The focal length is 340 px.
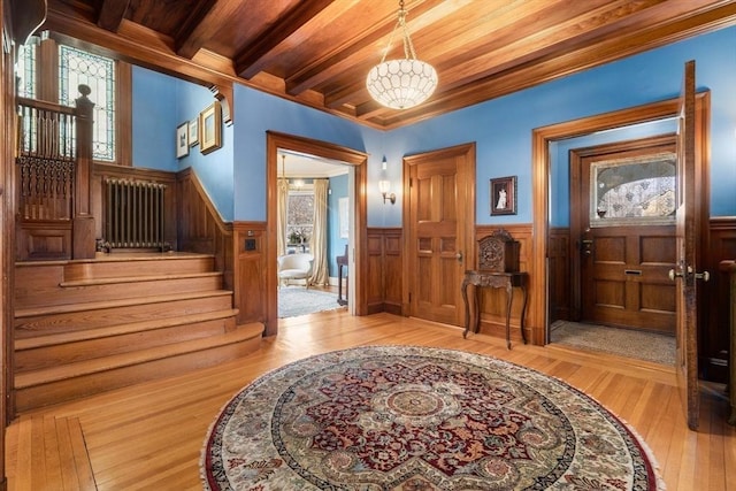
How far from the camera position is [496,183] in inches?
156

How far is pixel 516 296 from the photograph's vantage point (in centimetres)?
379

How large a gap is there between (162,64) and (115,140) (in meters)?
2.29

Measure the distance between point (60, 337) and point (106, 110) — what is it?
3.81 metres

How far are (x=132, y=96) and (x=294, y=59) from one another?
10.0 ft

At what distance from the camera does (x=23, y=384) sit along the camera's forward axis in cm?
218

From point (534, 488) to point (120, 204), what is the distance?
18.0 ft

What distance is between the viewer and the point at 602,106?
327cm

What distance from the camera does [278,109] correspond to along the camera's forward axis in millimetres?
4051

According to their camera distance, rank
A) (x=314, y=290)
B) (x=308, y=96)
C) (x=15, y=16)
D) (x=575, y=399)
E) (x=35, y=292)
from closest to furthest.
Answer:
(x=15, y=16) < (x=575, y=399) < (x=35, y=292) < (x=308, y=96) < (x=314, y=290)

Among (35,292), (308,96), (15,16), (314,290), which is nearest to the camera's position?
(15,16)

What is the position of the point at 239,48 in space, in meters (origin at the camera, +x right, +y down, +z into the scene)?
(-1.30, -2.00, 3.43)

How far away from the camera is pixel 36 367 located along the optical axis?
240 cm

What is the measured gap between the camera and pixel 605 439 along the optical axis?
1.87 m

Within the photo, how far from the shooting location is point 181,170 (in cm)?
501

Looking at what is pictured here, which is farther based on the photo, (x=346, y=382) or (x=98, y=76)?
(x=98, y=76)

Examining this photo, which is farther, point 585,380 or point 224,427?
point 585,380

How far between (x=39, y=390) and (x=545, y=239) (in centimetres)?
443

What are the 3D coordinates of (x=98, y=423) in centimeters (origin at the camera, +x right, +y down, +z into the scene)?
(-165, 109, 206)

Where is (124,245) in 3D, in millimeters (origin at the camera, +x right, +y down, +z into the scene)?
(-3382, 0, 4688)

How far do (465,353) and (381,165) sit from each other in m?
3.07

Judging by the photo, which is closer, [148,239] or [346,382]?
[346,382]

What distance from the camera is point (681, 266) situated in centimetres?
221
